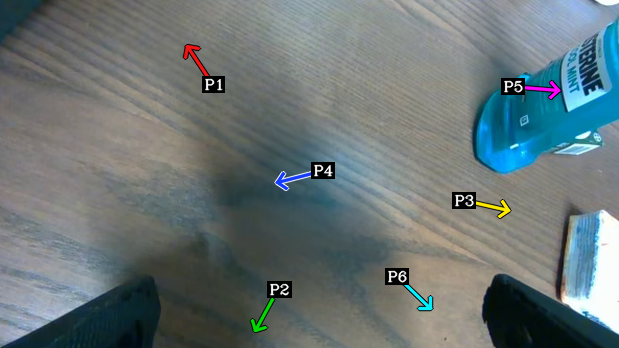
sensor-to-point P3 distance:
24.0 cm
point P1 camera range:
20.0 cm
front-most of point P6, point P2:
point P2
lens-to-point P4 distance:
19.1 cm
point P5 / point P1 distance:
21.8 cm
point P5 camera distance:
19.1 cm
